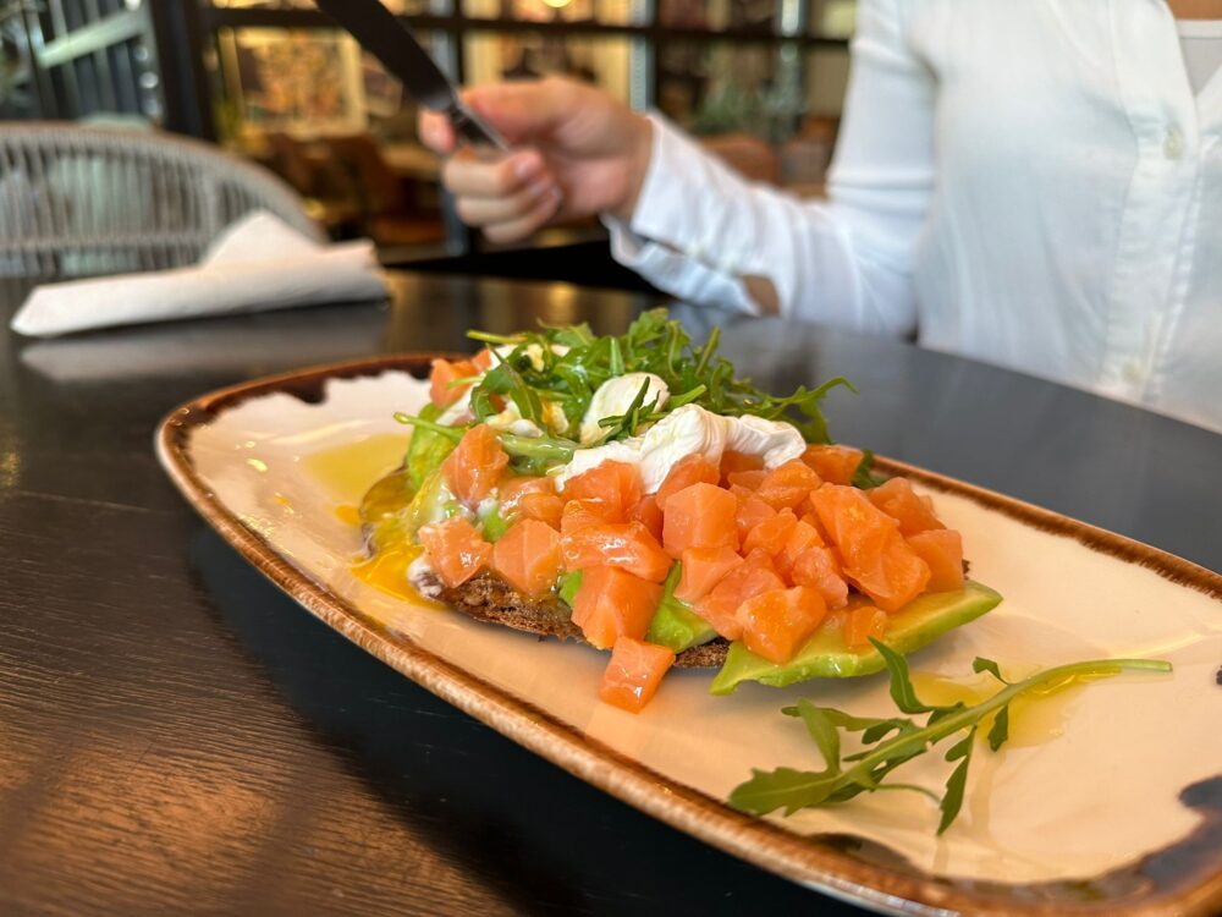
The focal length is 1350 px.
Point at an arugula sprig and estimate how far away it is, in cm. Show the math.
Location: (902, 739)
Edges: (730, 801), (1166, 662)
Span in pixels = √((1166 − 730)² + (801 − 662)²) = 458 px
Actual span ≈ 9.3 cm
Distance = focal length × actual span ÷ span in pixels = 1350 × 9.3 ÷ 458 = 27.4 cm
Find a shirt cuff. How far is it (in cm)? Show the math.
Location: (676, 226)
Edges: (649, 116), (700, 302)
Span in pixels = √((700 − 649)² + (302 − 116)²) = 193 px
Actual span ≈ 9.9 cm
Distance = focal length × actual span ÷ span in pixels = 1350 × 9.9 ÷ 193 = 69.2 cm
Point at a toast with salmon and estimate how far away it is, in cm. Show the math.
Location: (665, 516)
Edges: (411, 448), (997, 599)
Span in pixels = √((997 − 411)² + (599 − 448)²) = 605 px
Actual span ≈ 15.3 cm
Distance = focal length × actual span ÷ span in pixels = 1350 × 15.3 ÷ 605 = 34.1 cm
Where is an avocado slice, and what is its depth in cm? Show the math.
Location: (860, 660)
Edges: (709, 690), (1000, 597)
Span in pixels = √((1000 − 709)² + (690 − 597)²) = 305 px
Actual span ≈ 7.0 cm
Distance = focal length × actual span ÷ span in pixels = 1350 × 7.0 ÷ 305 = 31.0 cm
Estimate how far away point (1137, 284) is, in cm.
54.0
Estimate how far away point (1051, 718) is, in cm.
29.6
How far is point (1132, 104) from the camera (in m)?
0.517
